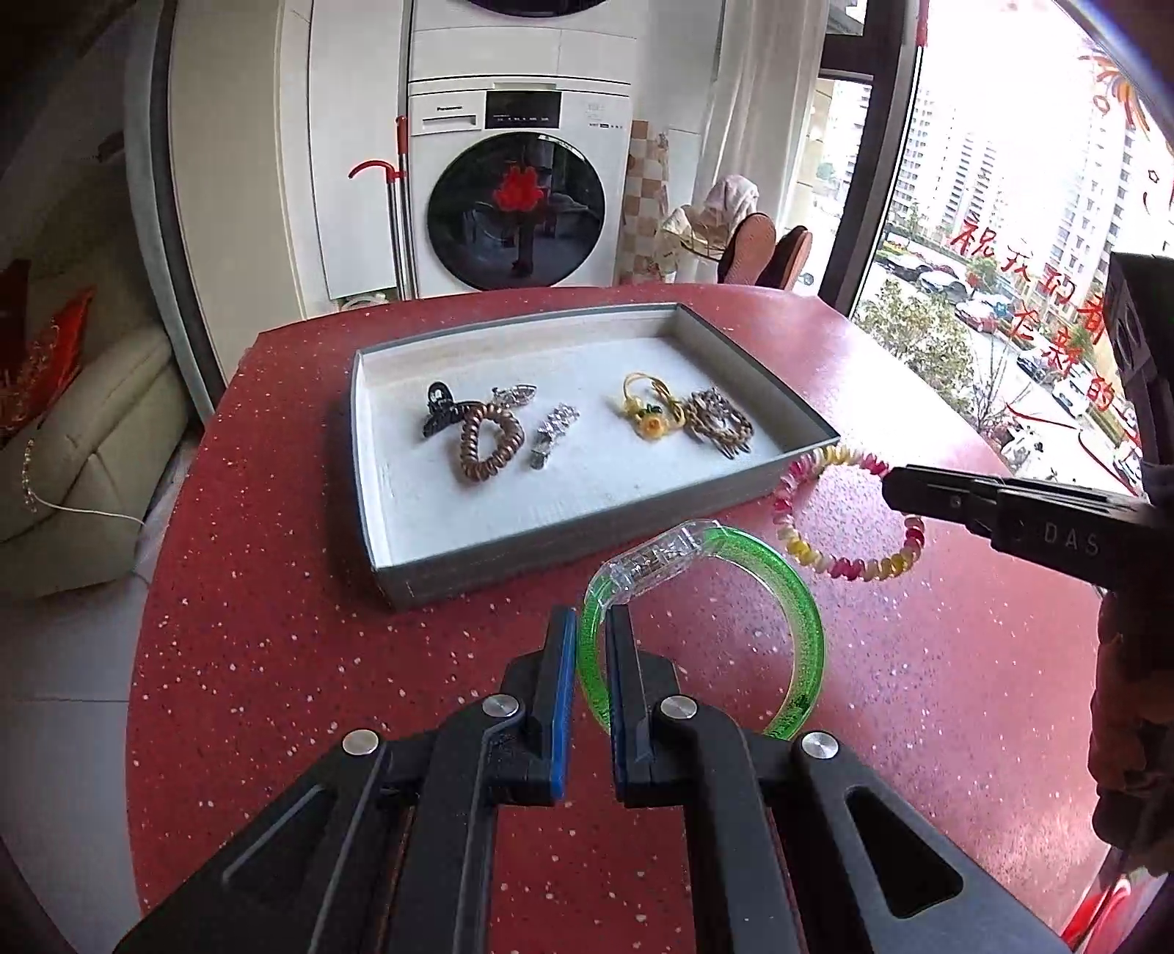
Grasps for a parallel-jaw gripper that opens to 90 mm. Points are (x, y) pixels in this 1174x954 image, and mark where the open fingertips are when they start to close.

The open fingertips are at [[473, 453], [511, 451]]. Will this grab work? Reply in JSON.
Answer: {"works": false, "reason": "too_narrow"}

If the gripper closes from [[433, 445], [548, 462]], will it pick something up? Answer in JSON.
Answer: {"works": true}

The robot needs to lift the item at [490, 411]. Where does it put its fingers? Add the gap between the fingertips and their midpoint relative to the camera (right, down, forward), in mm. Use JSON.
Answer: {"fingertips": [[433, 447], [553, 453]], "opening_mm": 75, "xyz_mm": [-61, -32, 270]}

